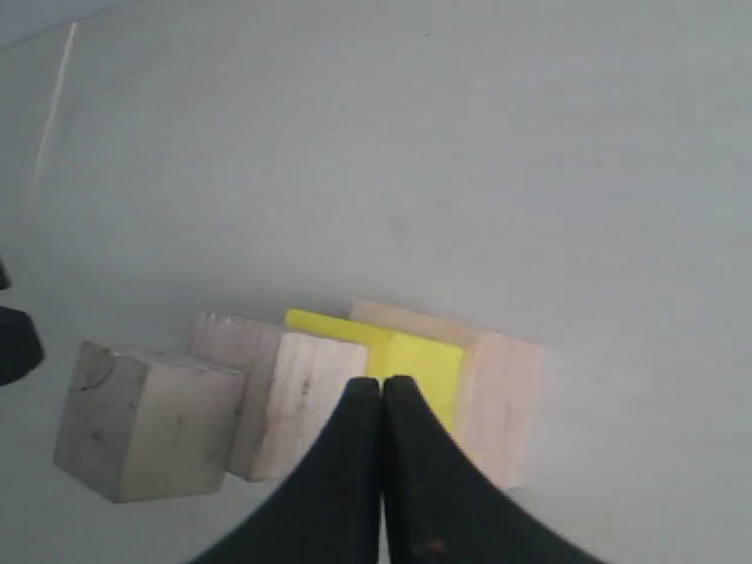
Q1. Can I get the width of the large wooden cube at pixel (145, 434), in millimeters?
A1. Approximately 54 mm.

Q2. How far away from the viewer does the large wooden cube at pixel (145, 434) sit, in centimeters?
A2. Approximately 17.0 cm.

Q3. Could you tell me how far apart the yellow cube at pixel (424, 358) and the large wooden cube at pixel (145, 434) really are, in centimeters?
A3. Approximately 11.7 cm.

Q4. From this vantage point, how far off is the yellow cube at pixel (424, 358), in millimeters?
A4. Approximately 247 mm.

